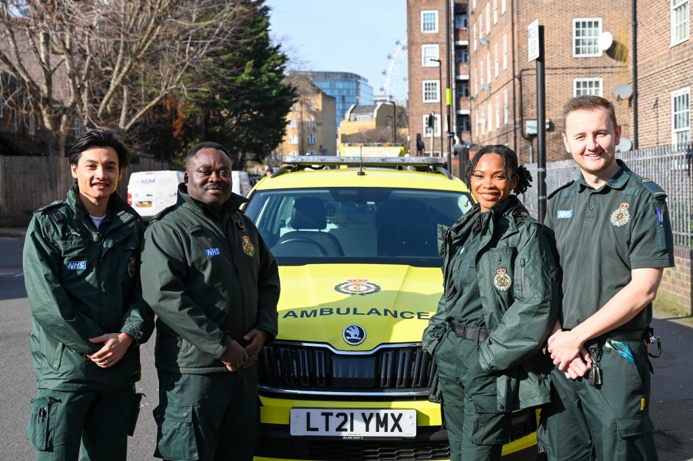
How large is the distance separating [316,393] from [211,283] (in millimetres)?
838

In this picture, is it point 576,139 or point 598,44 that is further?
point 598,44

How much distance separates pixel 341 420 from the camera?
3670mm

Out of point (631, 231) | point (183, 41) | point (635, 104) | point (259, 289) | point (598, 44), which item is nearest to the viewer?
point (631, 231)

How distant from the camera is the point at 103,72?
27.2 m

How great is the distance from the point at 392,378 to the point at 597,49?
108 feet

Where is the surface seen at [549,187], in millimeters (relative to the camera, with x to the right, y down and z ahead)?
(4858, -1035, 18203)

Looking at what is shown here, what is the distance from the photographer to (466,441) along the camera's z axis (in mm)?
3168

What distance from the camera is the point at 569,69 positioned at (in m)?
33.9

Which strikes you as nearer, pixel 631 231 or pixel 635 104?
pixel 631 231

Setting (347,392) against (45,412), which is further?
(347,392)

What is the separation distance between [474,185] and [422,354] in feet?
3.10

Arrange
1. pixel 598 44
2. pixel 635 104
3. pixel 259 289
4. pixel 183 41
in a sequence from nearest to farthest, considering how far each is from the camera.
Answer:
pixel 259 289 → pixel 635 104 → pixel 183 41 → pixel 598 44

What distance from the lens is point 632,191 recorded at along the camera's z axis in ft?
9.57

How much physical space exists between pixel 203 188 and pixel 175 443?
1.10m

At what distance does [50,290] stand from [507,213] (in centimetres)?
190

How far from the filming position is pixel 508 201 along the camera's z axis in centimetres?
321

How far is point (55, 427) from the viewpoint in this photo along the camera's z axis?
10.1ft

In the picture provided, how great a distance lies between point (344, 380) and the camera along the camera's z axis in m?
3.73

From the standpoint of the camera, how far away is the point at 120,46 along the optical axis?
2452 centimetres

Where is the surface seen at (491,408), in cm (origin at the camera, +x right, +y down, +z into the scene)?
(59, 72, 310)

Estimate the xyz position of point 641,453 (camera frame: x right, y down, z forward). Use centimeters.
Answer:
(110, 83, 284)

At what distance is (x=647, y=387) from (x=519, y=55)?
33905mm
